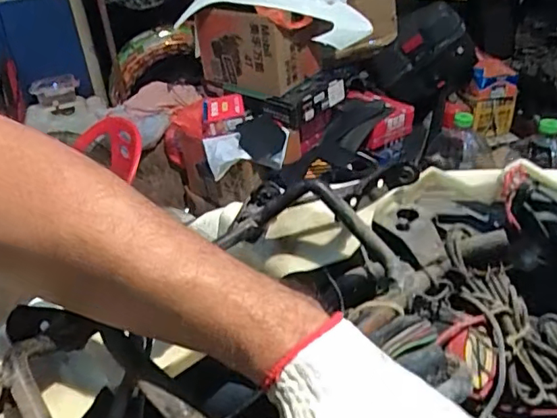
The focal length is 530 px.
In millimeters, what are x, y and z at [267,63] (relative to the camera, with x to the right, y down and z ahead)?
(-38, -511, 1849)

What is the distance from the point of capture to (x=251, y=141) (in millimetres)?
1781

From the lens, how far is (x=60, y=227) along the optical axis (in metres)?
0.268

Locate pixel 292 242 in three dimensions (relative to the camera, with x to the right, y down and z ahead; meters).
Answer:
(0.011, 0.027, 0.431)

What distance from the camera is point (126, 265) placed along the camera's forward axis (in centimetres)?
26.8

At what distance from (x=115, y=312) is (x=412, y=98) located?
90.19 inches

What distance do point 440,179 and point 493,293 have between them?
95 millimetres

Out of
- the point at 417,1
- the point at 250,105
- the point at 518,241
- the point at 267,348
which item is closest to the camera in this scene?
the point at 267,348

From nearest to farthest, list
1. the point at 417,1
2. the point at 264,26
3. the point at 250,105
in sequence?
the point at 264,26
the point at 250,105
the point at 417,1

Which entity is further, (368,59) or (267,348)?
(368,59)

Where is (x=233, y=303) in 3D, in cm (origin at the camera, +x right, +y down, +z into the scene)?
(-2.2, 4.6, 26.1)

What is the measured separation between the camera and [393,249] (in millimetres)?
377

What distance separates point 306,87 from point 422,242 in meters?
1.598

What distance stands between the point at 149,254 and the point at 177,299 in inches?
1.06

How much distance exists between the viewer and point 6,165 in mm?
268

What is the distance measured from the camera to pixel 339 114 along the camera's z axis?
6.916 feet

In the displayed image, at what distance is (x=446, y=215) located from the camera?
0.421 metres

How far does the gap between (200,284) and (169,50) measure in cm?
231.6

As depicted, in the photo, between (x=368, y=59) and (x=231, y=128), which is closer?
(x=231, y=128)

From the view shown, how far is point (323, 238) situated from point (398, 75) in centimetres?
207.8

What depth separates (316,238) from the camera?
0.422m

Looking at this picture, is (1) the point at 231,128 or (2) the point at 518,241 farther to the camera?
(1) the point at 231,128

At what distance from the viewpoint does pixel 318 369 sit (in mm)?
249
